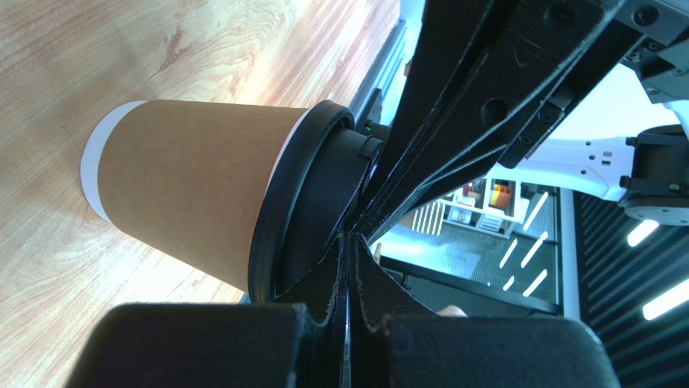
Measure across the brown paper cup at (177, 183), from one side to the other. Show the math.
Real span ≈ 6.4 cm
Opposite edges: (156, 248), (205, 102)
Span in pixels = √((205 − 156)² + (248 − 102)²) = 154 px
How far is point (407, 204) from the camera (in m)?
0.153
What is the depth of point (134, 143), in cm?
13.6
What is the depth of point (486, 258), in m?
4.179
